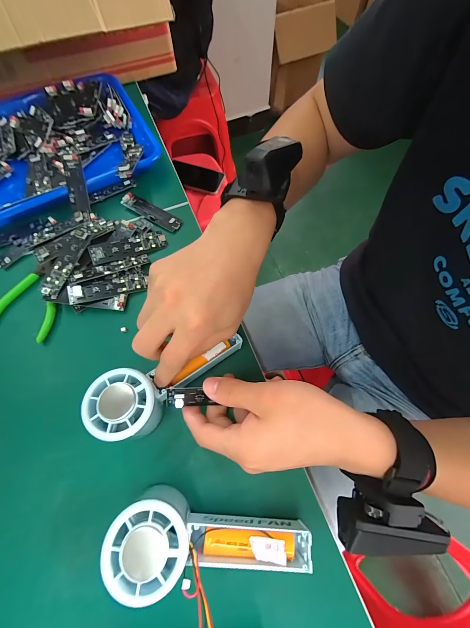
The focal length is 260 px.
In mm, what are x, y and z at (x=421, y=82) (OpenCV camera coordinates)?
(147, -182, 203)

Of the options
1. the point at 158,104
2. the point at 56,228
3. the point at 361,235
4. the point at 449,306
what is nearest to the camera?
the point at 449,306

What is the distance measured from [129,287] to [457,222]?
35.4cm

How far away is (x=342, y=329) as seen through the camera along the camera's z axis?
16.93 inches

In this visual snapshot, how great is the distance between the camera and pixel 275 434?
0.597 feet

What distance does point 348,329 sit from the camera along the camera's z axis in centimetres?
42.8

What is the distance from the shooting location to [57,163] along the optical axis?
384 millimetres

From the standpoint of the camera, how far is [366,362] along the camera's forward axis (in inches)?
16.07

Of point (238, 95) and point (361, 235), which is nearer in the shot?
point (361, 235)

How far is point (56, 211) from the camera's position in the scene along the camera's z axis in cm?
35.6

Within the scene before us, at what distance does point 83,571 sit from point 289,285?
1.432 feet

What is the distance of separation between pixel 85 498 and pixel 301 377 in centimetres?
42.7

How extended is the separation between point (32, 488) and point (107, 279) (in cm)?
22.1

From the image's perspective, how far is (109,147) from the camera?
41.0cm

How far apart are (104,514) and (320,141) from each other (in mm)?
458

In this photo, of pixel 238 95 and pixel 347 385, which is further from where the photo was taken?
pixel 238 95

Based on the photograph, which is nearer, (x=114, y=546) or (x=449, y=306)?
(x=114, y=546)

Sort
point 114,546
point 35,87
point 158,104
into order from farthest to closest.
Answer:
point 158,104
point 35,87
point 114,546

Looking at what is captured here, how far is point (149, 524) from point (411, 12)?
0.42m

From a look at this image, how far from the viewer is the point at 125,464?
0.25 meters

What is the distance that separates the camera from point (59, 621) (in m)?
0.21

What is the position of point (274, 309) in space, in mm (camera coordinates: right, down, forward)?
(69, -7, 451)

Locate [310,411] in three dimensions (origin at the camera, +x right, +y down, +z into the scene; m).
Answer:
(0.055, 0.071, 0.190)
